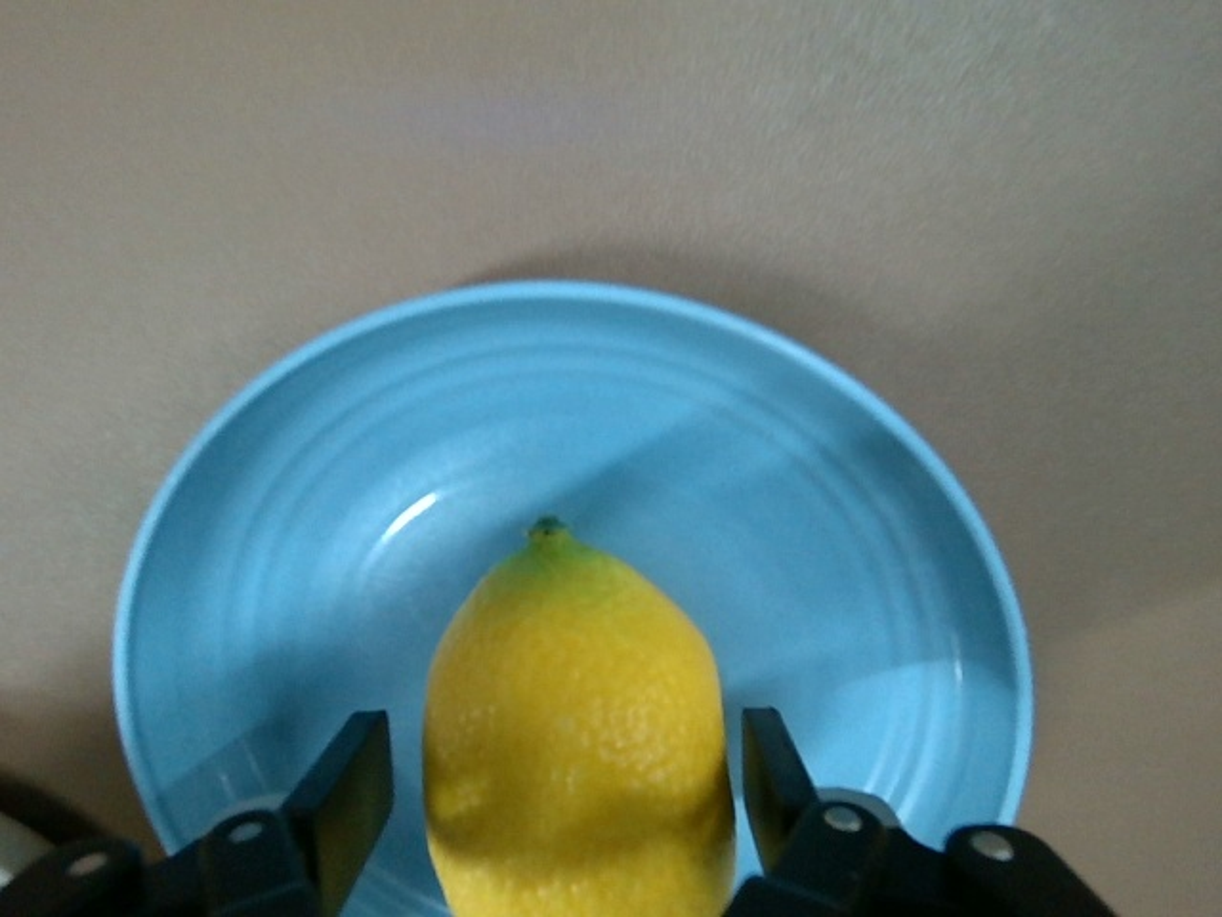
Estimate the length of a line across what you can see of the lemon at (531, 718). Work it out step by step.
Physical size ~ 5.6 cm
Opposite edges: (424, 718), (722, 718)
Apparent size = 722 - 424 = 298 px
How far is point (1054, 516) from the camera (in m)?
0.17
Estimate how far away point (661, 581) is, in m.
0.17
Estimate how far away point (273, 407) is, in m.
0.15
